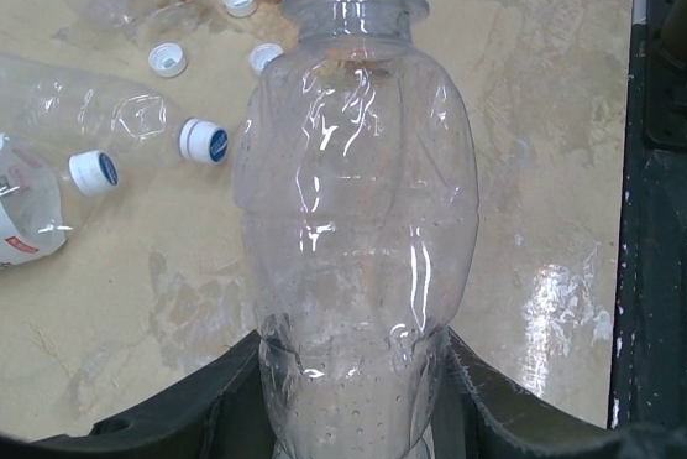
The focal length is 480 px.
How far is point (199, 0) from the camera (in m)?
0.457
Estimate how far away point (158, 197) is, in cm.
38.0
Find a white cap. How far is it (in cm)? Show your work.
Position in the image: (204, 140)
Endpoints: (199, 161), (209, 121)
Apparent span = sqrt((209 - 199)**2 + (161 - 121)**2) = 41 px
True span ~ 3.0 cm
Distance from the camera = focal length * true span / apparent span = 480 * 3.0 / 41 = 35.1 cm
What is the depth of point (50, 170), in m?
0.361
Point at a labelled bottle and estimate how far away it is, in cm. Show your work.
Position in the image: (67, 107)
Endpoints: (92, 143), (111, 75)
Apparent span = sqrt((111 - 92)**2 + (143 - 75)**2) = 71 px
True span ~ 5.3 cm
Distance from the camera = focal length * true span / apparent span = 480 * 5.3 / 71 = 35.8 cm
